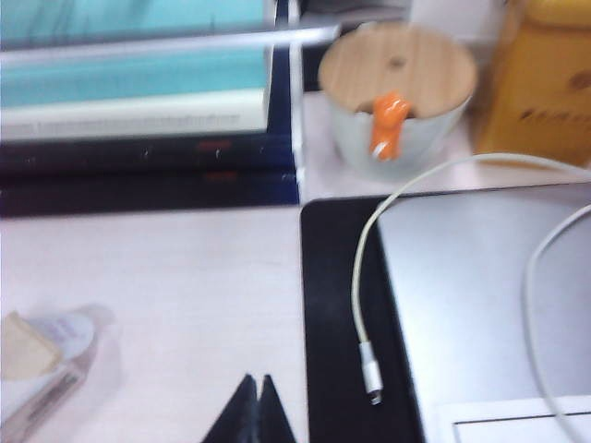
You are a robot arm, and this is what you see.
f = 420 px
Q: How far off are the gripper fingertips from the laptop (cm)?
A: 19.7 cm
